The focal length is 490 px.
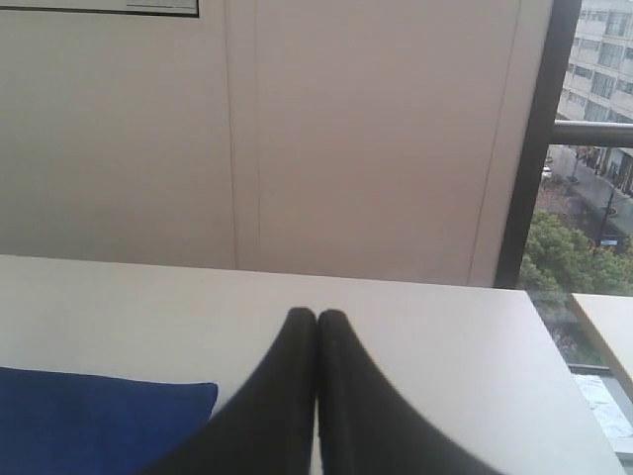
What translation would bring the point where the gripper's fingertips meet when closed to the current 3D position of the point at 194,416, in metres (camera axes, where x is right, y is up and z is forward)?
(-0.128, -0.181, 0.402)

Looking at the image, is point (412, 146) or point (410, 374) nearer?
point (410, 374)

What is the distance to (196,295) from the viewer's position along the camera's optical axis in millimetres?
755

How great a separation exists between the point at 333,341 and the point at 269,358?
0.01 meters

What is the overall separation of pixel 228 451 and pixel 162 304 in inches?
28.06

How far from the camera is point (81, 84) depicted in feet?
2.71

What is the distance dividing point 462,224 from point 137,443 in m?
0.63

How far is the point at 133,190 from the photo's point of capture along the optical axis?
89.5 cm

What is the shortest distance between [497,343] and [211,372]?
0.37 m

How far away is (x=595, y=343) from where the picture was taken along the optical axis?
683 mm

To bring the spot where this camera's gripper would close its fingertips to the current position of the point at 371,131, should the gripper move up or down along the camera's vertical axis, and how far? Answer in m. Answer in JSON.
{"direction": "up", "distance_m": 0.176}

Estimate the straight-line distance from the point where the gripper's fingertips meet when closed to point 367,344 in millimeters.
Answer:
548

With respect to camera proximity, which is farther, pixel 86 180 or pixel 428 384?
pixel 86 180

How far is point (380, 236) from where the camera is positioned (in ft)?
2.96

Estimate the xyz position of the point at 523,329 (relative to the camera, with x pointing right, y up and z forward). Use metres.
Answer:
(0.287, -0.156, 0.677)

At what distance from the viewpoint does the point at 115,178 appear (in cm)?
88.7

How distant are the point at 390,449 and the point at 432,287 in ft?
2.41

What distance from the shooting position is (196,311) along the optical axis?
2.350 ft

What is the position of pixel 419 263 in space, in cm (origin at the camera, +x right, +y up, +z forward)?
(19.7, -9.0, 92.1)

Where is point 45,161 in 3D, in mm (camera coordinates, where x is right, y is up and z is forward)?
(-484, 97, 884)

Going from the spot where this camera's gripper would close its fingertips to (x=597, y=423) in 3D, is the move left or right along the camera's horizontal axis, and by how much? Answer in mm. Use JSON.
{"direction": "right", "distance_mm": 303}

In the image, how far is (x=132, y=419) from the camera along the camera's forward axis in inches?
20.56

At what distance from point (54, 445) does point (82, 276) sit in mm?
366

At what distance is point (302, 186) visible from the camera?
2.861 feet
